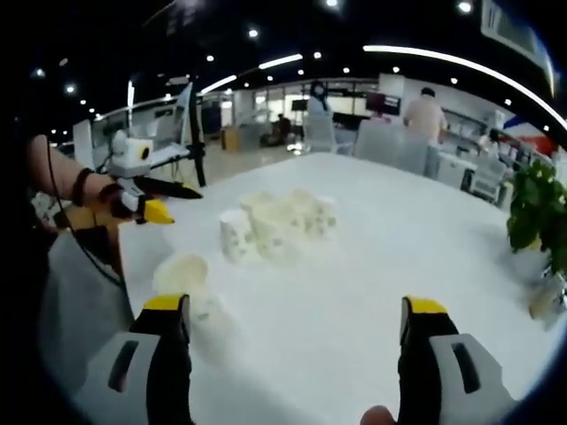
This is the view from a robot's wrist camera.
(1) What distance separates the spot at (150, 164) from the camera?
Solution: Somewhere near 0.260 metres.
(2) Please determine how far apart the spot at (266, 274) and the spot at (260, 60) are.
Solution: Somewhere around 5.509 metres.
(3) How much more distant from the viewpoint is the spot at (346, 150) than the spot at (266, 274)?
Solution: Something like 1.801 metres.
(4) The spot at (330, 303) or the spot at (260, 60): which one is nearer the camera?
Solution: the spot at (330, 303)
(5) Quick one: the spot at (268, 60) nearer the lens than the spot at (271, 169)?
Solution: no
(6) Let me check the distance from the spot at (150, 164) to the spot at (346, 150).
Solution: About 2.166 metres, straight-line.
